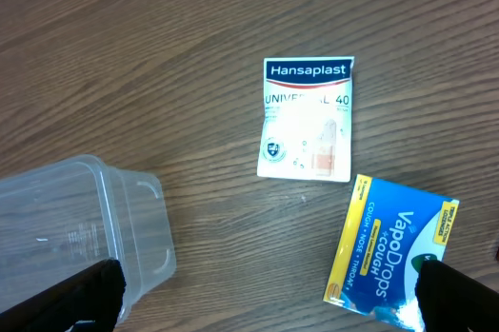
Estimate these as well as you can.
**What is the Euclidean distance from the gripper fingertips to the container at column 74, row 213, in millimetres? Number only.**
338

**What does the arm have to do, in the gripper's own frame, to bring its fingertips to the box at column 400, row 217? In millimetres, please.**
108 to the right, 71 down, 137 forward

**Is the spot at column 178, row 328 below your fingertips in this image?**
yep

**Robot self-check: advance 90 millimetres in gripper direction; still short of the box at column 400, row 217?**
yep

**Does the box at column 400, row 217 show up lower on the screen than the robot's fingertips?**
nope

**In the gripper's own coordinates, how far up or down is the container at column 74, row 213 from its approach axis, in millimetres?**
126 down

